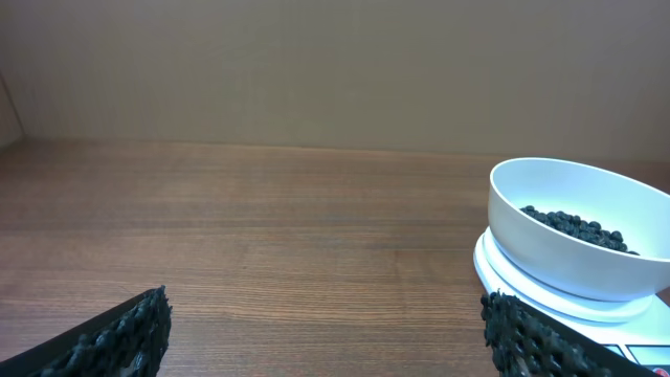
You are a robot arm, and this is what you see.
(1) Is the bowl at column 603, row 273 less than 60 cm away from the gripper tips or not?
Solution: Yes
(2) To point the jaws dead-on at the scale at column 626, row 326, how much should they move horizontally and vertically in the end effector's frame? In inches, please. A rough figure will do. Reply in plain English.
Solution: To center the scale at column 626, row 326 on the tool axis, the gripper moves 9 in to the right and 6 in down.
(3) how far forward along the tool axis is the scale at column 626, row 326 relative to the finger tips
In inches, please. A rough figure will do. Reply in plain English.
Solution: Counting only the direction the gripper points, the scale at column 626, row 326 is ahead of the jaw tips by 5 in.
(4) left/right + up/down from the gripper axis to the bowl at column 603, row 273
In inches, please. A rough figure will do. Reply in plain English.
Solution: To center the bowl at column 603, row 273 on the tool axis, the gripper moves 8 in to the right and 4 in down.
